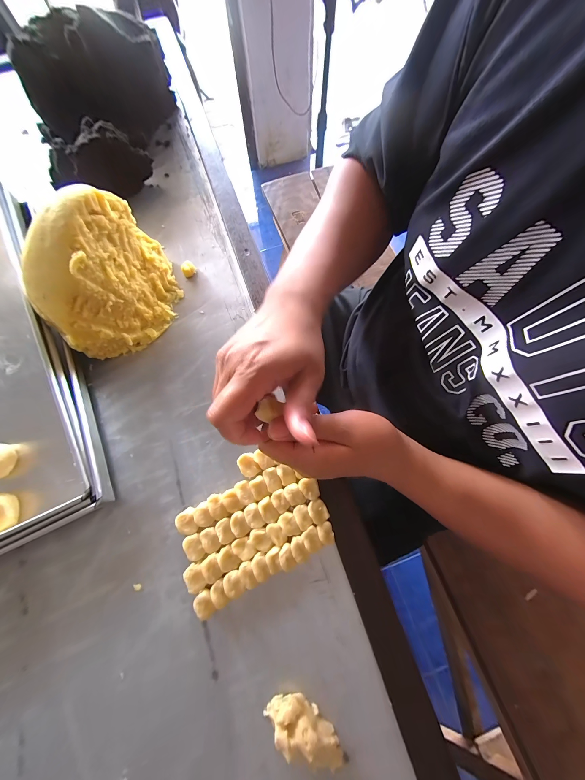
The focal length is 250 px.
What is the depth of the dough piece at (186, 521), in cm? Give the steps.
Opposite edges: (188, 507), (188, 535)
Physical span ~ 3.2 cm
Span in the image = 535 - 507 = 28 px
Depth = focal length * physical span / span in the image = 250 * 3.2 / 28 = 28.6 cm
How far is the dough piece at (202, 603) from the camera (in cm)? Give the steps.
Opposite edges: (199, 592), (208, 619)
Physical span ~ 2.8 cm
Span in the image = sqrt((208 - 199)**2 + (619 - 592)**2) = 28 px
Depth = focal length * physical span / span in the image = 250 * 2.8 / 28 = 25.0 cm
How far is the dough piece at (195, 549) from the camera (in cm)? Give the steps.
Opposite edges: (189, 535), (198, 561)
Physical span ~ 3.0 cm
Span in the image = sqrt((198 - 189)**2 + (561 - 535)**2) = 28 px
Depth = focal length * physical span / span in the image = 250 * 3.0 / 28 = 26.8 cm
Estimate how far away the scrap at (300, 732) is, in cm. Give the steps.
Opposite edges: (288, 692), (319, 768)
Physical span ~ 7.2 cm
Span in the image = sqrt((319 - 288)**2 + (768 - 692)**2) = 82 px
Depth = focal length * physical span / span in the image = 250 * 7.2 / 82 = 22.0 cm
